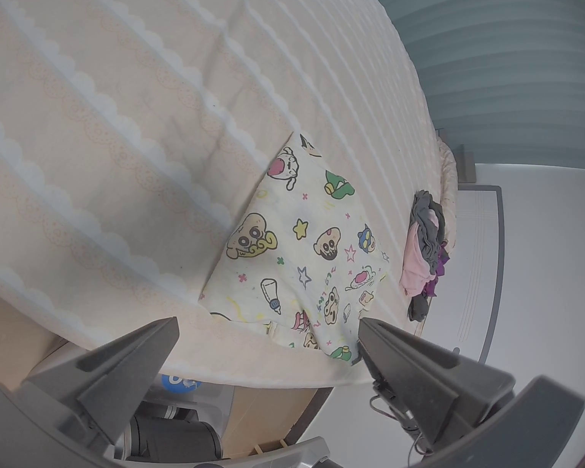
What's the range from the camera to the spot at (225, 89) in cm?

16 cm

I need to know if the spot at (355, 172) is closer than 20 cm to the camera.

no

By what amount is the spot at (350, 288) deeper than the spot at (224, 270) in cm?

13 cm

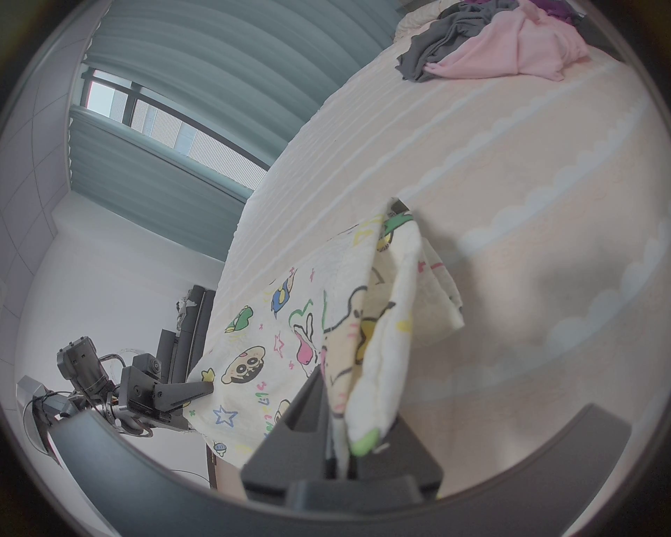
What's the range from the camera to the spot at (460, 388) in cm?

8 cm

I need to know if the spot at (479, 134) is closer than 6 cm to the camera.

no

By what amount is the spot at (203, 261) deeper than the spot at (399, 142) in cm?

193 cm

